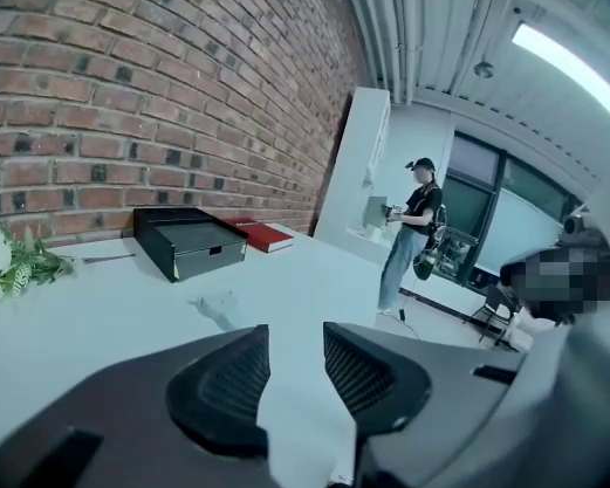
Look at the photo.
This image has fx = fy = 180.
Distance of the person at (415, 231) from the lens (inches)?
56.8 in
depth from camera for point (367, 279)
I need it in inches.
23.7 in
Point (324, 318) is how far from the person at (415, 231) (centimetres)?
146.7 cm
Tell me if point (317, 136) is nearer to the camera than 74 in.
Yes
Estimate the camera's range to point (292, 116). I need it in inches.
29.4 in
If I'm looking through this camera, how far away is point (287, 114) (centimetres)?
71.2 cm
